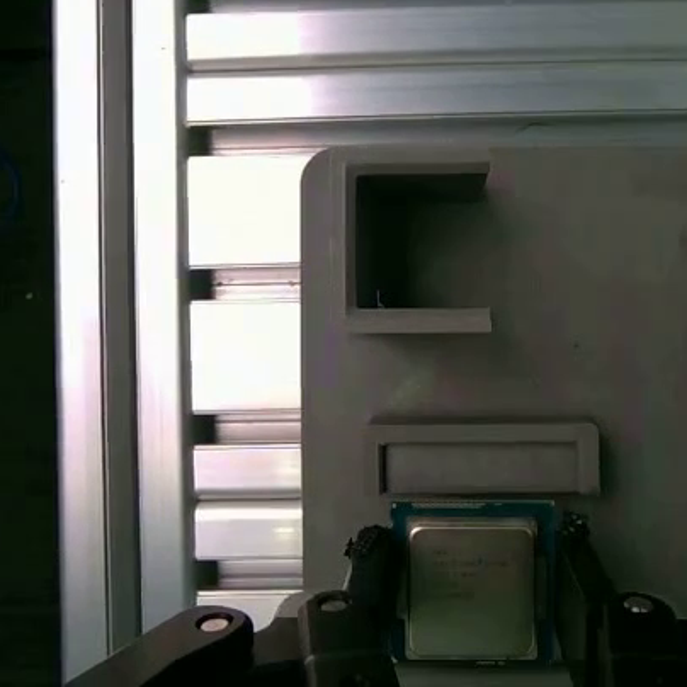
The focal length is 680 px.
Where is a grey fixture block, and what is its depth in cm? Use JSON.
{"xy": [492, 458], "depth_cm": 16.8}
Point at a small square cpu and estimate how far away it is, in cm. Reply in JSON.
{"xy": [476, 580], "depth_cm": 15.1}
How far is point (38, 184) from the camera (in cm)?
104.5
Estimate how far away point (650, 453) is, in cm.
17.7
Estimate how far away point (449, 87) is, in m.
0.19
